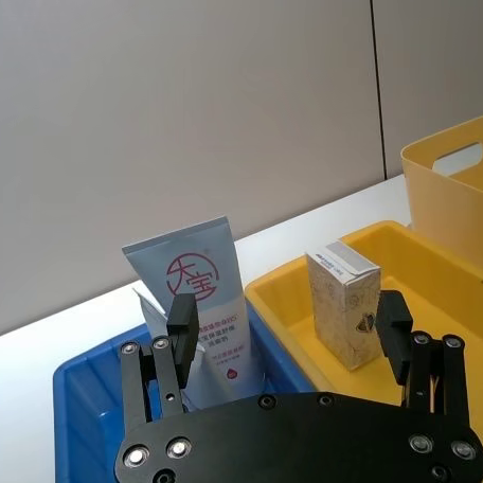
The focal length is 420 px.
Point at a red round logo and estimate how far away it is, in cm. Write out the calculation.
Pixel: (193, 272)
Opposite edges: (167, 270), (218, 281)
Size in the image = √((218 - 167)² + (281 - 270)²) = 52 px
Physical size ≈ 3.3 cm
Depth = focal length · physical size / size in the image = 420 · 3.3 / 52 = 26.7 cm
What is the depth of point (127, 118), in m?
0.469
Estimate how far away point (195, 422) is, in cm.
11.2
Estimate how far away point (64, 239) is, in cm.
50.0
